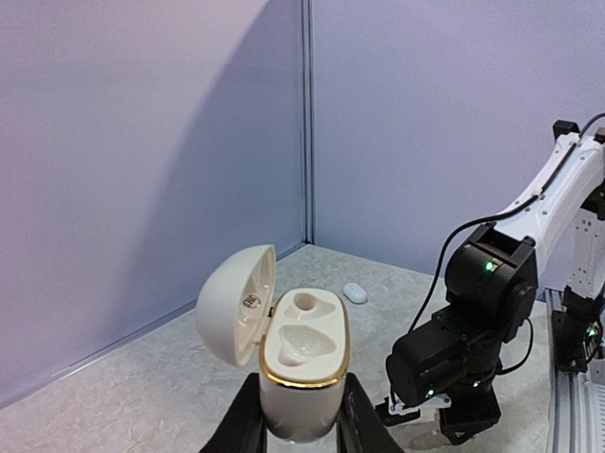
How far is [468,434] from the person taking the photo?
0.997ft

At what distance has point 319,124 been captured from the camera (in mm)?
924

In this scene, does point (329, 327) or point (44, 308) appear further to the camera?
point (44, 308)

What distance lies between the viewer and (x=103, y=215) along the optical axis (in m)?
0.500

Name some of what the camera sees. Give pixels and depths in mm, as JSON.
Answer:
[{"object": "white charging case", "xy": [300, 352], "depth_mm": 76}]

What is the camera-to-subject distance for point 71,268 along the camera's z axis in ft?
1.504

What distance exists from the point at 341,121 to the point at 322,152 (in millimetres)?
114

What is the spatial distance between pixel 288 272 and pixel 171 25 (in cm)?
63.9

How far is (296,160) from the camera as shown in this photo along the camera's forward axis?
0.941 m

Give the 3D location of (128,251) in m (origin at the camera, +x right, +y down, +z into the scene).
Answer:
(-0.326, 0.056, 0.551)

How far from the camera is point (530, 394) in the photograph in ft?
1.219

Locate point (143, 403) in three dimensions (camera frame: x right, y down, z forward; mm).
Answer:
(-242, 280, 402)

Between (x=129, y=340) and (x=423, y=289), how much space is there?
0.655 metres

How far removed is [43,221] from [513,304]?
626 millimetres

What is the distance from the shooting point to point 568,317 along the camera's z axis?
1.498ft

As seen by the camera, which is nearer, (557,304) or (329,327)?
(329,327)

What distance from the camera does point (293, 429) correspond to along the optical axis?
0.070m

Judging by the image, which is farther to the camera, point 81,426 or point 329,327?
point 81,426
